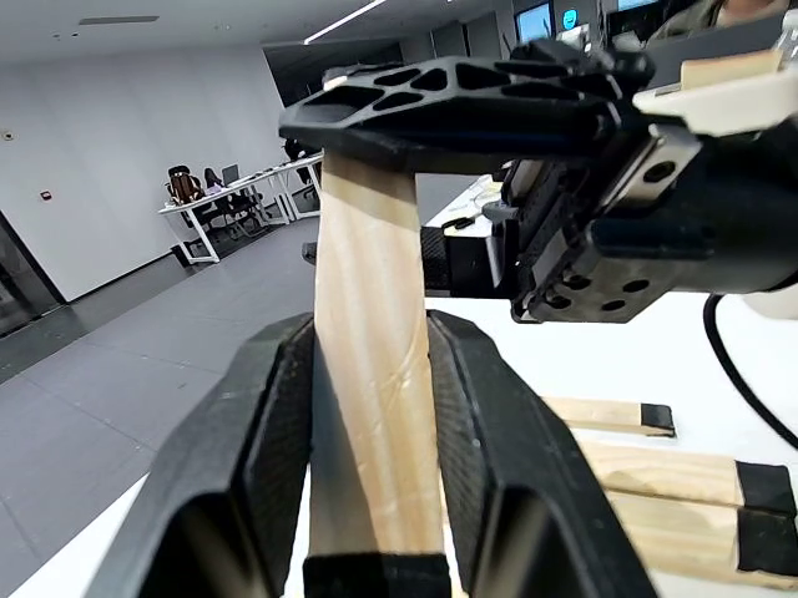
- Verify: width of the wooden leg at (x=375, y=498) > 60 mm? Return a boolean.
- false
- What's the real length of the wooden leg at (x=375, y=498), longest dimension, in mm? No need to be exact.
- 92 mm
